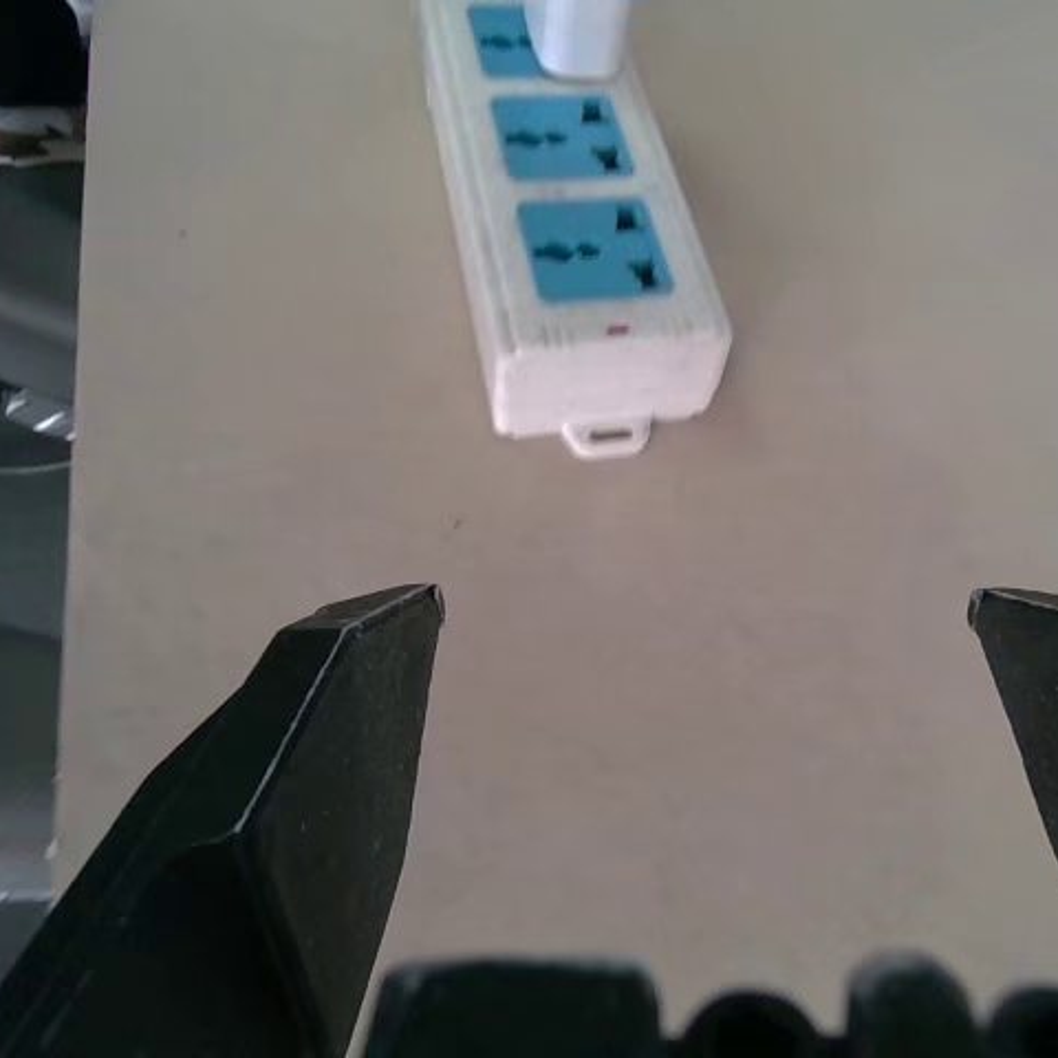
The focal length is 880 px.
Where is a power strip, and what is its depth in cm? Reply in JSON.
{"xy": [602, 336], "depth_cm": 19.8}
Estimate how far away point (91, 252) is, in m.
0.231
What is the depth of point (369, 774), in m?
0.078
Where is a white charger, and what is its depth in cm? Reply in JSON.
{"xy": [585, 42], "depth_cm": 23.5}
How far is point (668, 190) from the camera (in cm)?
22.6
